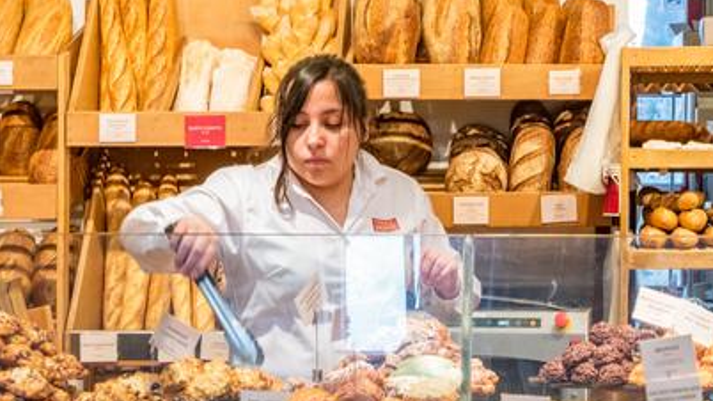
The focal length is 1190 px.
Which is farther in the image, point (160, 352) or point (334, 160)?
point (334, 160)

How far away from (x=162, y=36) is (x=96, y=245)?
1615mm

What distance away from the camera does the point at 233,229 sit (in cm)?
295

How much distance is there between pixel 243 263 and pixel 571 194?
161cm

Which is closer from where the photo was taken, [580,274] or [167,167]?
[580,274]

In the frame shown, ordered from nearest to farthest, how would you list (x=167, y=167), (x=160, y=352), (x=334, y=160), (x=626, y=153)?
1. (x=160, y=352)
2. (x=334, y=160)
3. (x=626, y=153)
4. (x=167, y=167)

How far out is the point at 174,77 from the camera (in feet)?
12.3

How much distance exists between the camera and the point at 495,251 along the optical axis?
2164 millimetres

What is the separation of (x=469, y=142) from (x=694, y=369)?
1751mm

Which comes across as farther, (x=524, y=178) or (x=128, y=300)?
(x=524, y=178)

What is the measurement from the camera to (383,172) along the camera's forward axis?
9.99 feet

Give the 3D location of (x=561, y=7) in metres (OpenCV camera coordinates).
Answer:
(0.66, -0.62, 3.83)

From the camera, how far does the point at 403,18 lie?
3601mm

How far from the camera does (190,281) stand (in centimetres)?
222

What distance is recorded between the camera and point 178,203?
2.85 m

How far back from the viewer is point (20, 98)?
158 inches

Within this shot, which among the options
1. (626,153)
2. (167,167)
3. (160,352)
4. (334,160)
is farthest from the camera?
(167,167)

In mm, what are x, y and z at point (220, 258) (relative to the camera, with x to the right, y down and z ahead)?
(-250, 107, 2219)

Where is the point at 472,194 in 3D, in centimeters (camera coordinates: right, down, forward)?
(35, -2, 355)

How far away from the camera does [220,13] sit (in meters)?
4.00

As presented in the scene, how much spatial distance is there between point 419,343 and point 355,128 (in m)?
0.91

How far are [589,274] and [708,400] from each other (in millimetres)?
309

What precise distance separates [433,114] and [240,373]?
2076 millimetres
